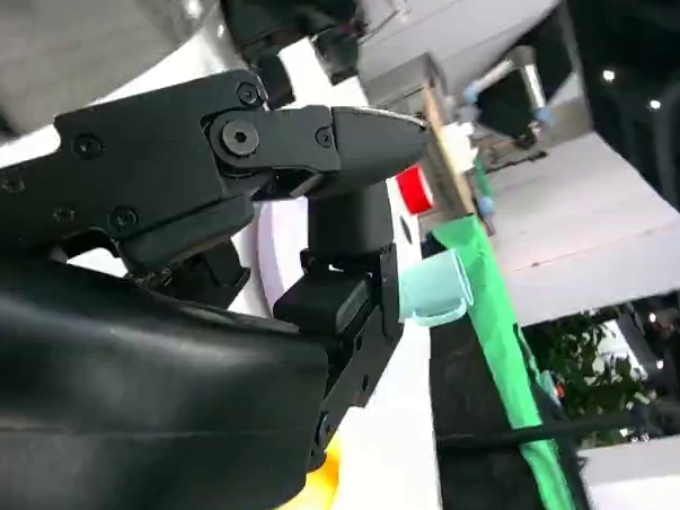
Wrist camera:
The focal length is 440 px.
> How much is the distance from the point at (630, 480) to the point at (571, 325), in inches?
about 93.7 in
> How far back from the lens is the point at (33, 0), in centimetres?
about 111.1 cm
